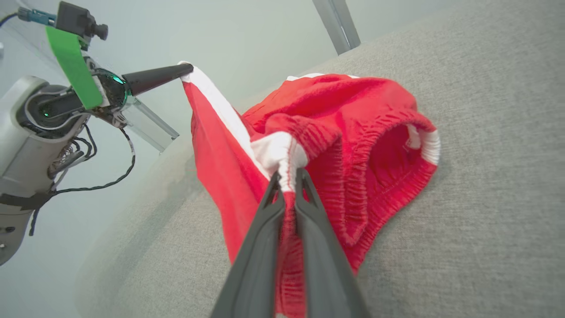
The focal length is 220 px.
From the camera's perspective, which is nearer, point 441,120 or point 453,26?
point 441,120

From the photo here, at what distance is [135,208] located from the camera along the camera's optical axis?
410mm

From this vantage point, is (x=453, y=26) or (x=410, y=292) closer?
(x=410, y=292)

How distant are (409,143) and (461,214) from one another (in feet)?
0.156

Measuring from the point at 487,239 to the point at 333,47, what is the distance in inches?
25.91

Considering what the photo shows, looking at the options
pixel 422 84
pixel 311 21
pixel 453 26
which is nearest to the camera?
pixel 422 84

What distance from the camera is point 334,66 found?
32.0 cm

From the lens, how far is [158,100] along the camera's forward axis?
1.047 m

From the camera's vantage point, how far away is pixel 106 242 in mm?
401

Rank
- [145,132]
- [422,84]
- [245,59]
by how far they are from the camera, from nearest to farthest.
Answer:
[422,84]
[245,59]
[145,132]

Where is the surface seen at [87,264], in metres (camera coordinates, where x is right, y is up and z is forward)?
(-0.381, -0.207, 0.408)

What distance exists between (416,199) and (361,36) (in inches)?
24.32

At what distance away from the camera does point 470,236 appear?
0.107 meters

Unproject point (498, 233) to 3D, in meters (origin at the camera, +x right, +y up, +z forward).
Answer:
(0.105, -0.037, 0.102)

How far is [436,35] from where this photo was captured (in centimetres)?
22.7

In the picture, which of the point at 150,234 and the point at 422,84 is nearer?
the point at 422,84

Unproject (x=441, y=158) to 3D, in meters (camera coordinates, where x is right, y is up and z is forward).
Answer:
(0.103, 0.000, 0.138)

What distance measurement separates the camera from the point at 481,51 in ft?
0.572

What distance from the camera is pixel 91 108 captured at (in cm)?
23.7

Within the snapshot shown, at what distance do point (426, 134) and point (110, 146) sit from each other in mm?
1222

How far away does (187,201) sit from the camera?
0.296 metres

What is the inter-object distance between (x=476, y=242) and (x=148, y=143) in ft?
4.255

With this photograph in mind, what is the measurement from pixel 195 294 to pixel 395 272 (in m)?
0.170
